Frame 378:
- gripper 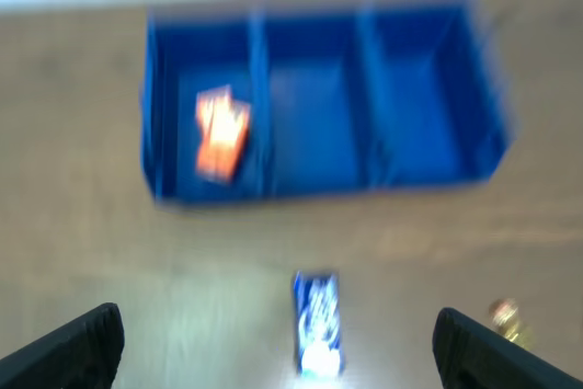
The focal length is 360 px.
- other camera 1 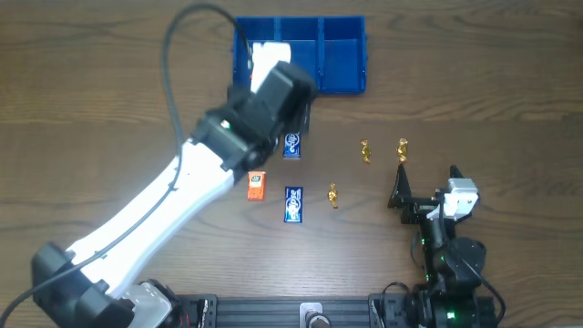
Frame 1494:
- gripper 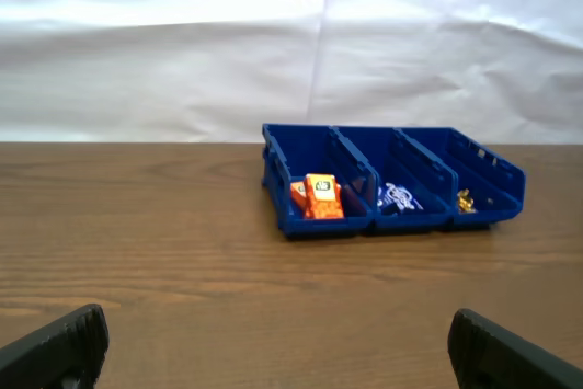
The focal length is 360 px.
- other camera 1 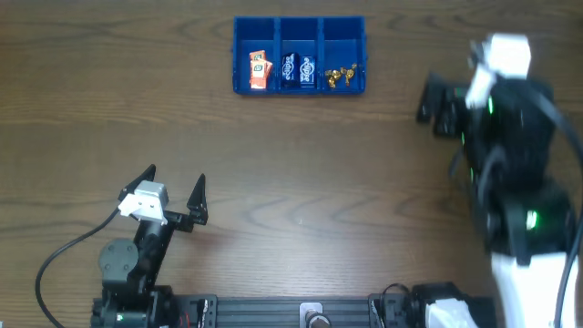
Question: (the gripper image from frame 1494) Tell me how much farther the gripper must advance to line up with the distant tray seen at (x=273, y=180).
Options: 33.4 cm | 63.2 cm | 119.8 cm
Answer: 33.4 cm

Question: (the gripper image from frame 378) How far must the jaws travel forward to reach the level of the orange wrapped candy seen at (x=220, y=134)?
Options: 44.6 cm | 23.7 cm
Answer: 23.7 cm

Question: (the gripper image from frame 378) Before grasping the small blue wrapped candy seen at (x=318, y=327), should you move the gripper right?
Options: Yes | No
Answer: Yes

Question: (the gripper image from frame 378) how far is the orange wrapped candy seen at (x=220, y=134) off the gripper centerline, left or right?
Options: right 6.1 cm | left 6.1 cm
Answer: left 6.1 cm

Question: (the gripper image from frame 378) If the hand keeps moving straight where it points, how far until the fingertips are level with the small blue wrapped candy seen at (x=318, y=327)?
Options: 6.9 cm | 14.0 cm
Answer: 14.0 cm

